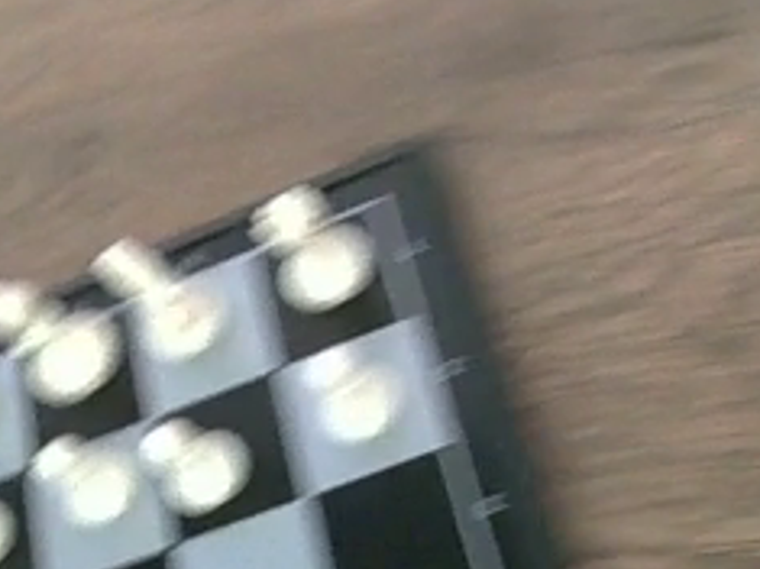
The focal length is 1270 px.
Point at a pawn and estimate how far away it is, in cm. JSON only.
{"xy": [202, 463], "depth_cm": 26.9}
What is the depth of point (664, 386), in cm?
26.6
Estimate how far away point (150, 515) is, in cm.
27.4
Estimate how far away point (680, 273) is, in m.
0.275
